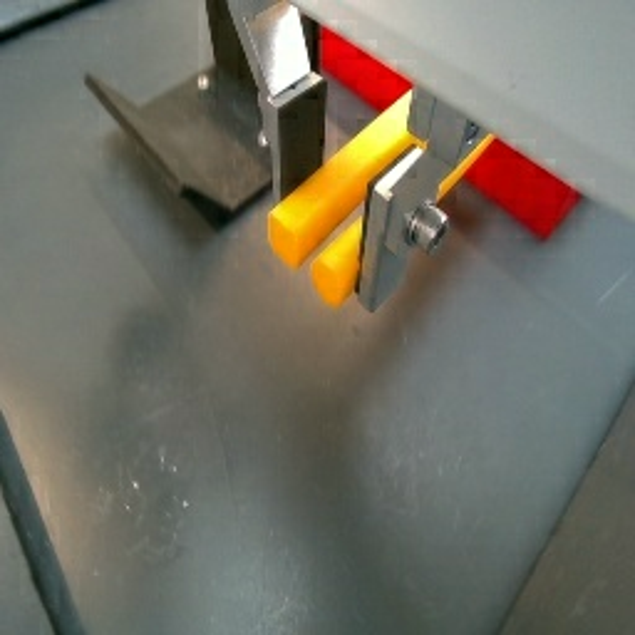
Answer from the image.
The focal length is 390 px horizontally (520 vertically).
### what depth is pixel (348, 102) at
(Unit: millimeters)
302mm

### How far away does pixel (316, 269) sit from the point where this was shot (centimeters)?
13cm

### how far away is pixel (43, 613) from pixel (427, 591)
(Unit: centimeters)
14cm

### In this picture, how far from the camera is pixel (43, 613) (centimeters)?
14cm

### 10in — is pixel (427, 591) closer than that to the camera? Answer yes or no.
Yes

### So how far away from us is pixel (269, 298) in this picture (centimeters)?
22cm

